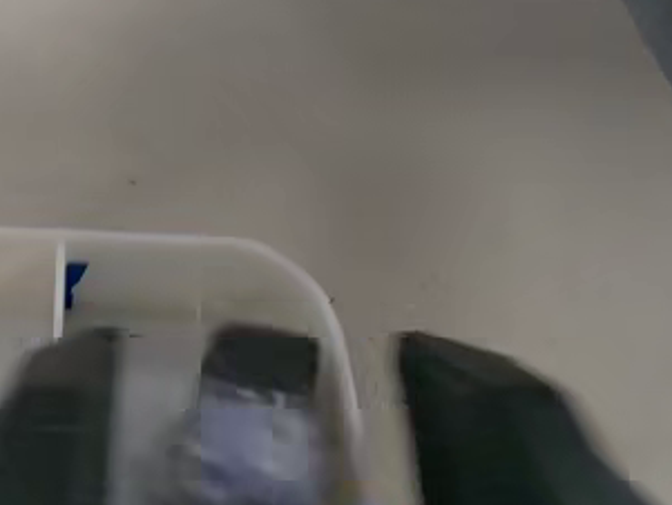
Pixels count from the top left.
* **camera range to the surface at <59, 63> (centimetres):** 15.9
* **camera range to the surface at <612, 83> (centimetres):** 19.3
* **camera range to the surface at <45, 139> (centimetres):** 14.6
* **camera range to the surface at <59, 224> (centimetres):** 13.6
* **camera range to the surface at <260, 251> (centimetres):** 12.7
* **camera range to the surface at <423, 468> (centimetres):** 10.0
